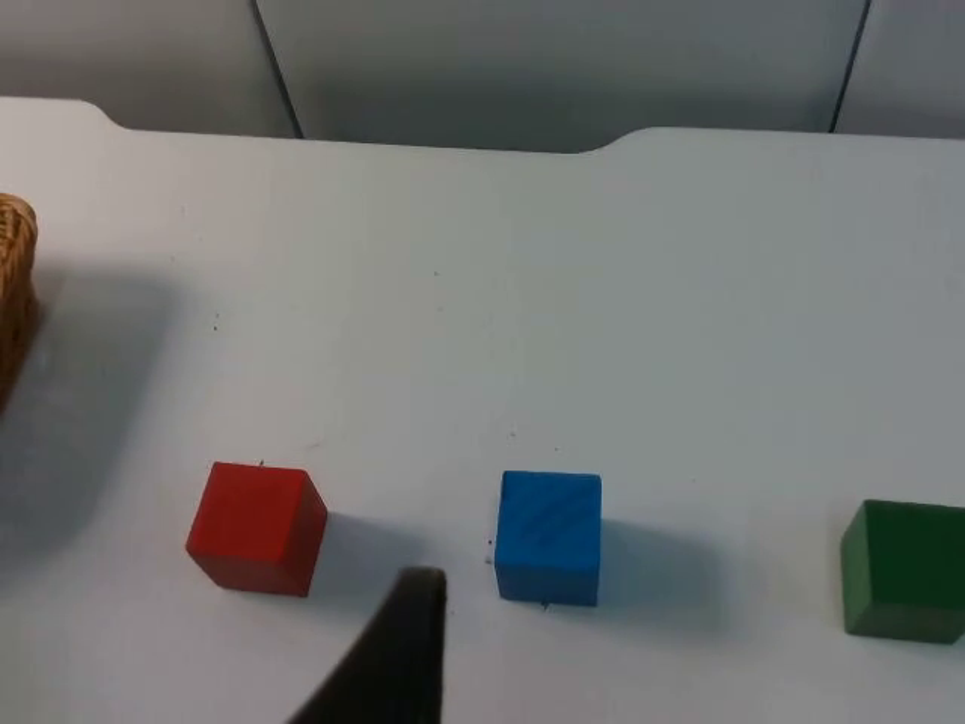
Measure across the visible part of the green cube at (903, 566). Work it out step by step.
Real span ≈ 6.5 cm
Edge pixels: (903, 503), (903, 638)
Span in the image = 638 - 503 = 135 px
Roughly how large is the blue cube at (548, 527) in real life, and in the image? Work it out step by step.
Real span ≈ 6.6 cm
Edge pixels: (545, 602), (551, 472)
Span in the image = √((551 - 545)² + (602 - 472)²) = 130 px
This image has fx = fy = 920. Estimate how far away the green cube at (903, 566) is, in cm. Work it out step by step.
Distance from the camera = focal length × real span / span in the image = 920 × 6.5 / 135 = 44.3 cm
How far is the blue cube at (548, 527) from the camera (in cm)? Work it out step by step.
Distance from the camera = focal length × real span / span in the image = 920 × 6.6 / 130 = 46.7 cm
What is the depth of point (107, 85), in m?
0.744
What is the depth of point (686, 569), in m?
0.471
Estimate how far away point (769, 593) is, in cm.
46.0
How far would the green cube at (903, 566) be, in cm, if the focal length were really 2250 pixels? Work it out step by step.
Distance from the camera = focal length × real span / span in the image = 2250 × 6.5 / 135 = 108.3 cm
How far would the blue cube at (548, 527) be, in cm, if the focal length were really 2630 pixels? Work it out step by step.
Distance from the camera = focal length × real span / span in the image = 2630 × 6.6 / 130 = 133.5 cm
